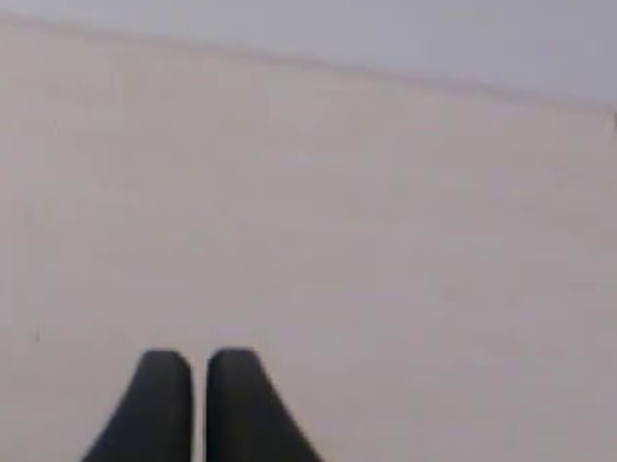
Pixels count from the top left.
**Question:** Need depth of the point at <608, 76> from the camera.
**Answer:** 66.3 centimetres

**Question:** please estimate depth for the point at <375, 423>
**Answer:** 51.4 centimetres

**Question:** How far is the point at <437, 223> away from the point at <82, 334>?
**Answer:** 22.6 centimetres

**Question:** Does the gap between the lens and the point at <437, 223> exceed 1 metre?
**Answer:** No

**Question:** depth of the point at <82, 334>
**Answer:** 49.6 centimetres

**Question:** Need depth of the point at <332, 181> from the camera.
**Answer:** 59.7 centimetres

